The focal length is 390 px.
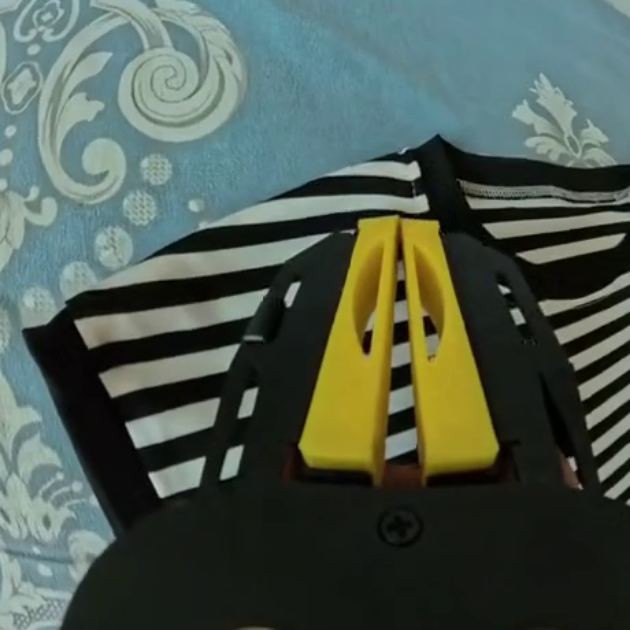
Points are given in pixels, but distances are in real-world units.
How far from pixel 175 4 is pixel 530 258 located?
272 millimetres

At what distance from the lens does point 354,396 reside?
0.076 metres

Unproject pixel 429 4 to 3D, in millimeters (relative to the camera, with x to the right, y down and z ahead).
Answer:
(81, -243, 228)

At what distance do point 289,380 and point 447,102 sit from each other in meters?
0.225

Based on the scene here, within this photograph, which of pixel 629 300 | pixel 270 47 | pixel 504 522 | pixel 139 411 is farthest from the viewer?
pixel 629 300

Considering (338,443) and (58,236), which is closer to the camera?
(338,443)

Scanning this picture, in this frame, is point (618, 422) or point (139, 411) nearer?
point (139, 411)

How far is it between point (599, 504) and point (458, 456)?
0.026 meters

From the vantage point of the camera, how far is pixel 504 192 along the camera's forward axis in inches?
8.30

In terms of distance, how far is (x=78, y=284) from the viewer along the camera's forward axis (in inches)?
6.07

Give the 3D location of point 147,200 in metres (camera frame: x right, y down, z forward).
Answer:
(-0.079, -0.048, 0.166)

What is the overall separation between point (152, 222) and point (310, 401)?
128 mm

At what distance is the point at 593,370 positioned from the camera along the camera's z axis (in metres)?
0.212

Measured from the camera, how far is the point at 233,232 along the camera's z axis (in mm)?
163

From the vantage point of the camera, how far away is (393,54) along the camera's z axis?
0.212 metres

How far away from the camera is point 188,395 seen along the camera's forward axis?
15.2 cm

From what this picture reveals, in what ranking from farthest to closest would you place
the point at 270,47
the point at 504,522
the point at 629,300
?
1. the point at 629,300
2. the point at 270,47
3. the point at 504,522

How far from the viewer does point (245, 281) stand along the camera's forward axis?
164mm

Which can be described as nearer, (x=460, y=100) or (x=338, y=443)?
(x=338, y=443)

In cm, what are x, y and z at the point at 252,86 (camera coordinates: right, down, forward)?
(-3.9, -12.0, 18.5)

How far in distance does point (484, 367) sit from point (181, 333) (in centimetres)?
11.9

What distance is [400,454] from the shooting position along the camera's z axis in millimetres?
172

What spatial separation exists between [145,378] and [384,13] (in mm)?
271
